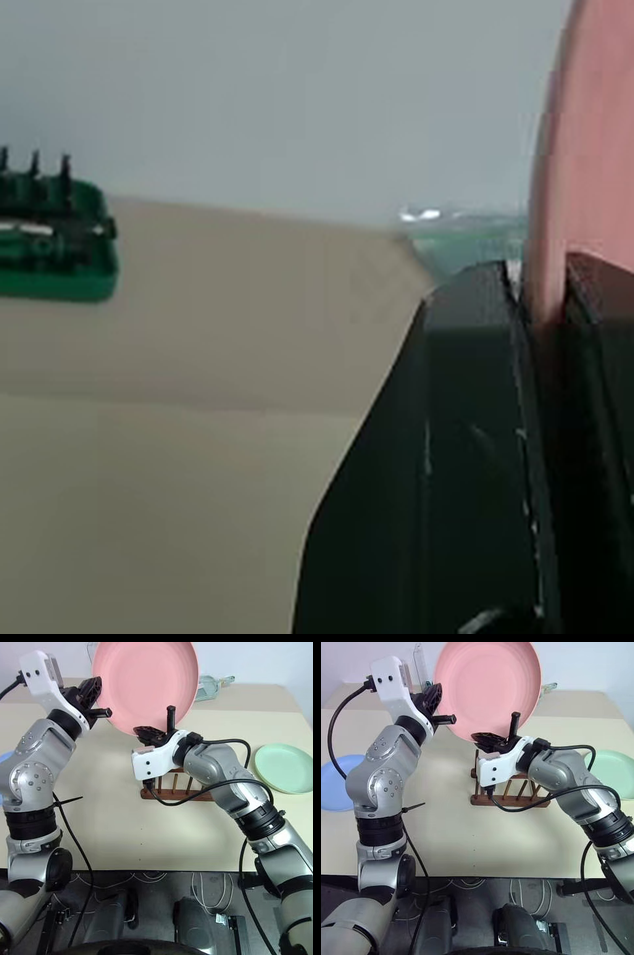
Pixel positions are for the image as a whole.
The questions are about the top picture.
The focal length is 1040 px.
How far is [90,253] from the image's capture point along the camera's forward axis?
547 millimetres

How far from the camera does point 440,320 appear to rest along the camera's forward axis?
0.080 metres

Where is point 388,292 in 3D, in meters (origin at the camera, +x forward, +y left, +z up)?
(0.630, -0.043, 0.015)

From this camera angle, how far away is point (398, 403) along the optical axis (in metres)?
0.074

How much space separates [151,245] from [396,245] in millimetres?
170

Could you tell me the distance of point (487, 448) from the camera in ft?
0.224

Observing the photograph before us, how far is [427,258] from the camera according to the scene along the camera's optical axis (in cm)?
67.1

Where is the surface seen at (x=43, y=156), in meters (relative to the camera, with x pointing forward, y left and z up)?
(0.617, 0.157, 0.094)

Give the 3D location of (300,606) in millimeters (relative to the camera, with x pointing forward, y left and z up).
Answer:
(65, 1, -17)

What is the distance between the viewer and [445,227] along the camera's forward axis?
697 mm

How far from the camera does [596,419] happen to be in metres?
0.071

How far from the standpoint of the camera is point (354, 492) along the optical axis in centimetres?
7.0

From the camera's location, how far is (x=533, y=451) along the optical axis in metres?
0.068
